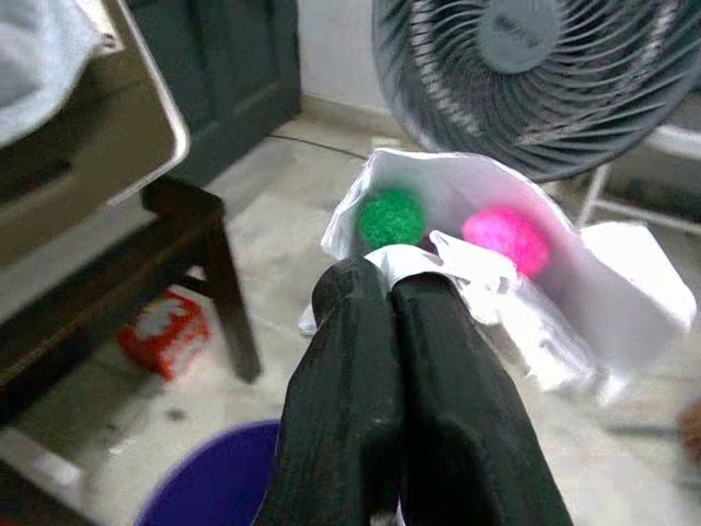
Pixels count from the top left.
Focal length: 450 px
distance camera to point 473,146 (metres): 0.42
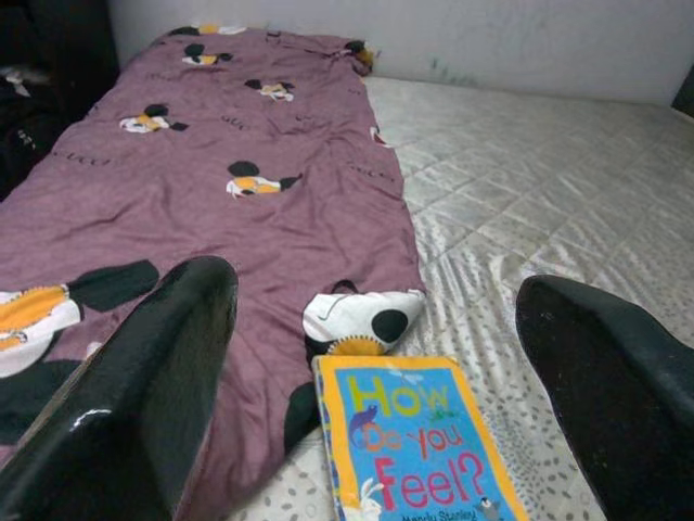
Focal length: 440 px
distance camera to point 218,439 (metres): 0.33
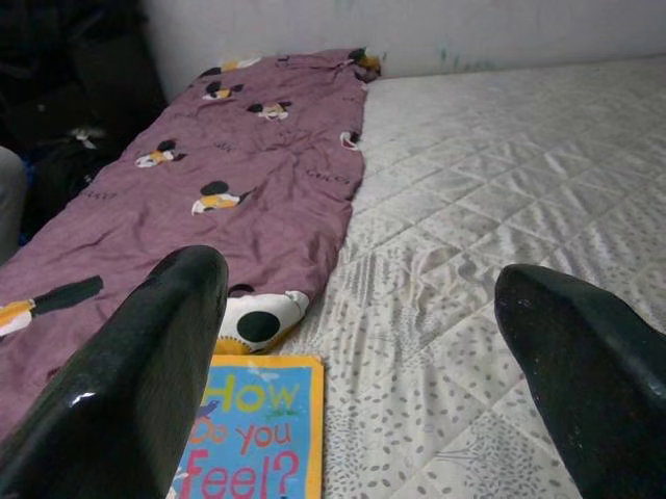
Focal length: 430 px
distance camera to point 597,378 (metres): 0.07
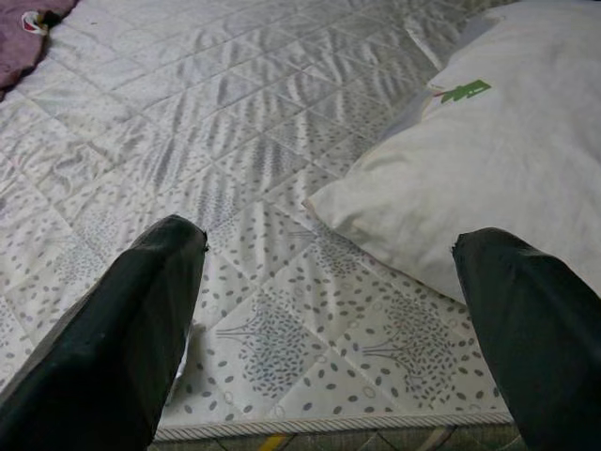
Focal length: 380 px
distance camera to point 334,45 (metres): 0.78
